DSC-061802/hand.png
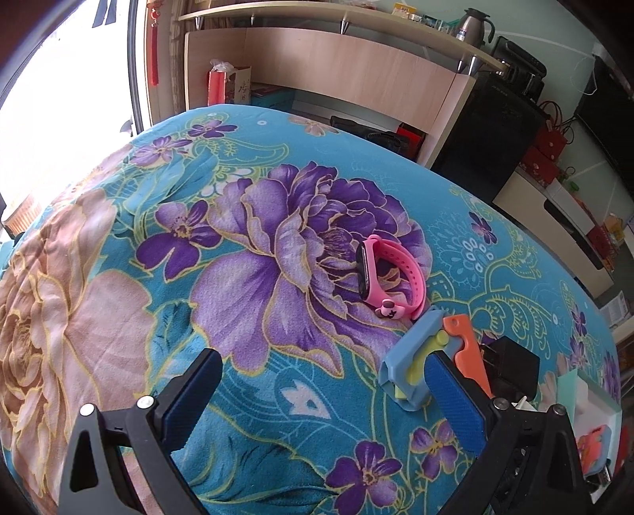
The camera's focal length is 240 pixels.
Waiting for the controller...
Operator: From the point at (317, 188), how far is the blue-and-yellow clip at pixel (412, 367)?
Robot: 172 mm.
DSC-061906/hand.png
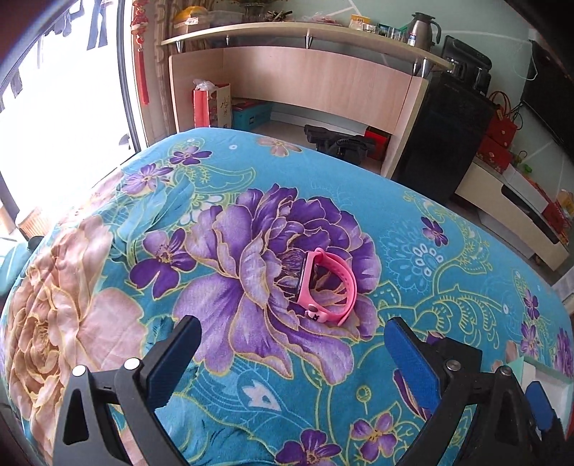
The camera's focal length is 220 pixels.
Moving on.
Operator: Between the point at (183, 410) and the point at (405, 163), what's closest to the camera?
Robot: The point at (183, 410).
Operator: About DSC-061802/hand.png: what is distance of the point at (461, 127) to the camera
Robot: 794 mm.
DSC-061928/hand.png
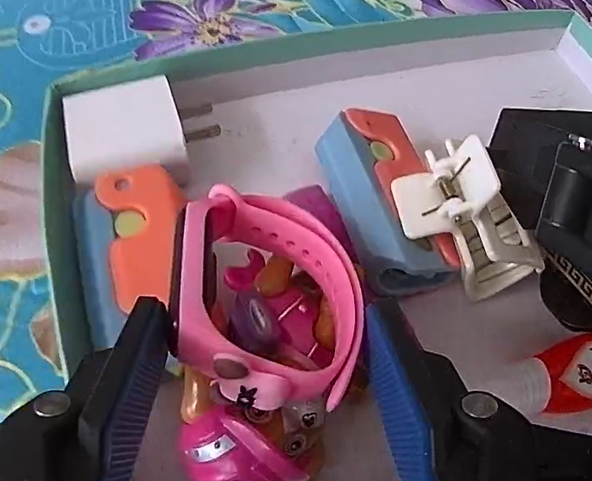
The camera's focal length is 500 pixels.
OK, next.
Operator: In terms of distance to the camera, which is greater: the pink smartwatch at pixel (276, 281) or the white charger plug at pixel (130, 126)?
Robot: The white charger plug.
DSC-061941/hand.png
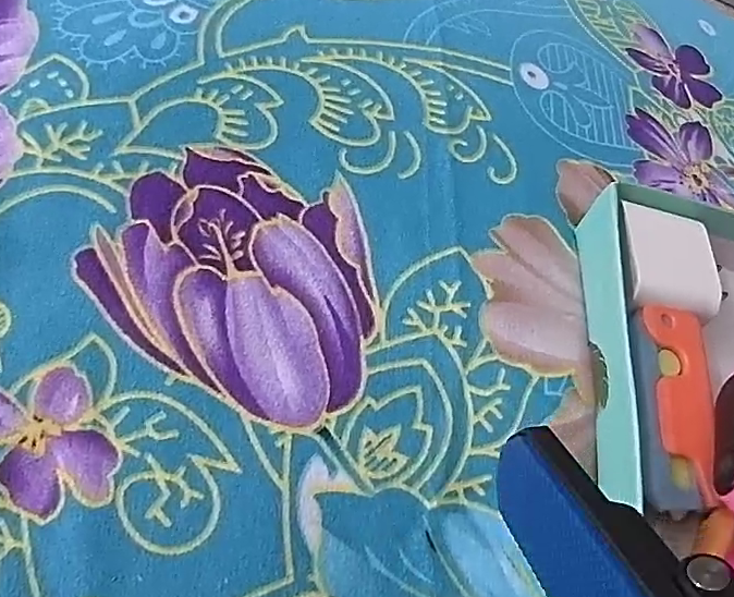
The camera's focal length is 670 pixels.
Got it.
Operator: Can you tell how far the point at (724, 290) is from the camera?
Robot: 256 mm.
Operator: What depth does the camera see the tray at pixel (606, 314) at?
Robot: 212 mm.
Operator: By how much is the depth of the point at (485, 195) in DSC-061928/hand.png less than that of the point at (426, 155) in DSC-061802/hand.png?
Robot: 701 mm.
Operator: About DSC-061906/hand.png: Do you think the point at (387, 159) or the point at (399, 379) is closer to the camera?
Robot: The point at (399, 379).
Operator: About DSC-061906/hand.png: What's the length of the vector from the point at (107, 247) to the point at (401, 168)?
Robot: 1261 mm.
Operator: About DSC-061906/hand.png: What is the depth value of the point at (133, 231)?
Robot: 188 mm.
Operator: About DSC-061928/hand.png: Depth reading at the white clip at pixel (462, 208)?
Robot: 147 mm.
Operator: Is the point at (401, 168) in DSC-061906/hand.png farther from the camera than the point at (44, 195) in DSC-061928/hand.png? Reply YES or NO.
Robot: YES.
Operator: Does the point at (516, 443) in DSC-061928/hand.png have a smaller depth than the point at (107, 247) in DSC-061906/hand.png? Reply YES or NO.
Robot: YES.
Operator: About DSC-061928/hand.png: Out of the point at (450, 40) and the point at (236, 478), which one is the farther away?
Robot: The point at (450, 40).
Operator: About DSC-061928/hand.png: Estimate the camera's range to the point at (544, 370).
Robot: 147 mm.
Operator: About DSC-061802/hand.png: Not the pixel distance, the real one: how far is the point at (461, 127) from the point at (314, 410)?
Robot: 1182 mm.
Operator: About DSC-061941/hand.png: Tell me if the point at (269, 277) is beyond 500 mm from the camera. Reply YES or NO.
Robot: NO.
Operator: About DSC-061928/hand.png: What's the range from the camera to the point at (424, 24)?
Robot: 215 mm.
